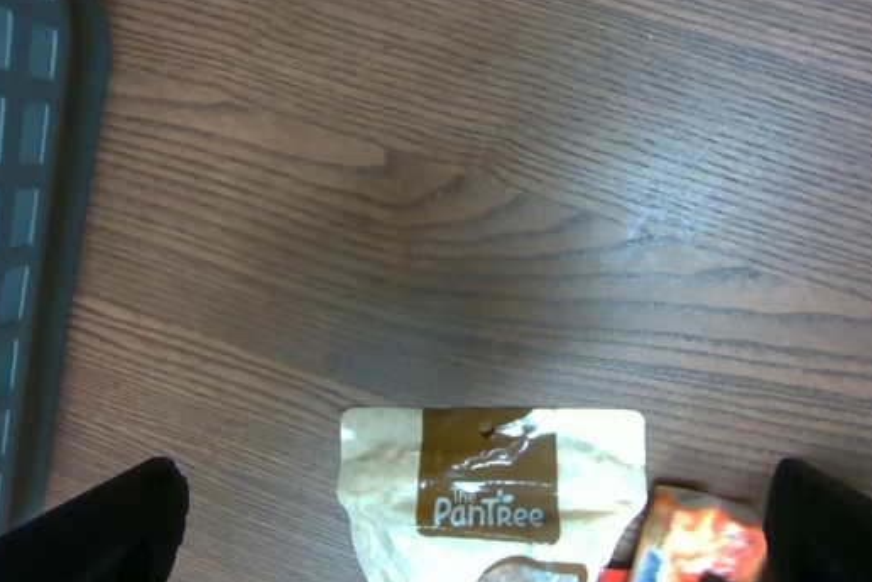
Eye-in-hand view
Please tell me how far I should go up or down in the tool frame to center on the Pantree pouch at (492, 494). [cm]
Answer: Down 13.6 cm
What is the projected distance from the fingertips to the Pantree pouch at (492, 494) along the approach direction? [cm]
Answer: About 13.0 cm
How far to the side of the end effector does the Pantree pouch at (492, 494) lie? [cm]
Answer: Right 1.3 cm
